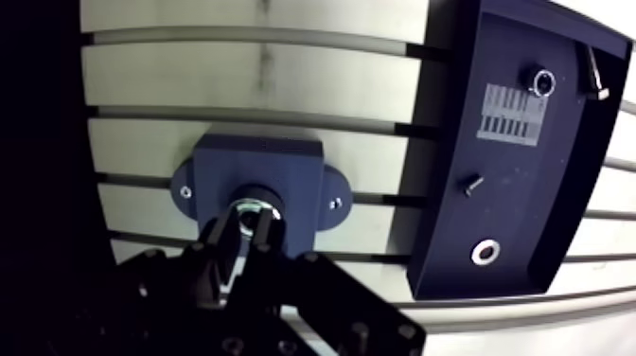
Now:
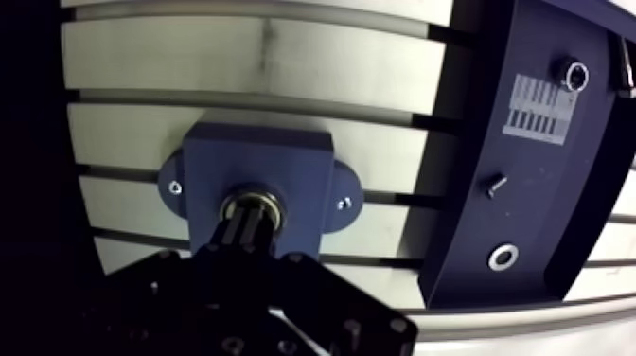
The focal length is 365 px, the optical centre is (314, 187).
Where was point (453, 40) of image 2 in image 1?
[428, 56]
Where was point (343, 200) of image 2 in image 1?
[334, 200]
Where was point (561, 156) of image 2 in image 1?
[535, 157]
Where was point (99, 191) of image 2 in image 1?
[116, 197]
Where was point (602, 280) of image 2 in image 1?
[589, 275]
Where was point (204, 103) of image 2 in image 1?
[211, 118]
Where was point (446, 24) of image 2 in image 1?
[421, 42]
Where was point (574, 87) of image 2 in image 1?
[542, 93]
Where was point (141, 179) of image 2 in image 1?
[155, 185]
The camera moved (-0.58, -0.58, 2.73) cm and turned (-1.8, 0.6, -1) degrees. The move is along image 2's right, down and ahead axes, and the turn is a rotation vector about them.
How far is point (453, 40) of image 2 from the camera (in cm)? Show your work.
Same point in image 1: (428, 56)
Lens distortion: too large to triangulate
Depth ≈ 17.6 cm
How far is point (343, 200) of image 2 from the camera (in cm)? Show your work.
Same point in image 1: (334, 200)
Lens distortion: small
Corrected for the turn = (334, 200) rotated by (1.8, -0.6, 1) degrees = (330, 189)
Shift in x = 330 - 343 = -13 px
Pixels from centre = 330 - 314 = 16 px
Depth = (focal length * move right - pixels from centre * move ahead) / shift = (365 * (-0.58) - 16 * 2.73) / (-13) = (-211.7 - 43.68) / (-13) = -255.38 / (-13) = 19.6 cm
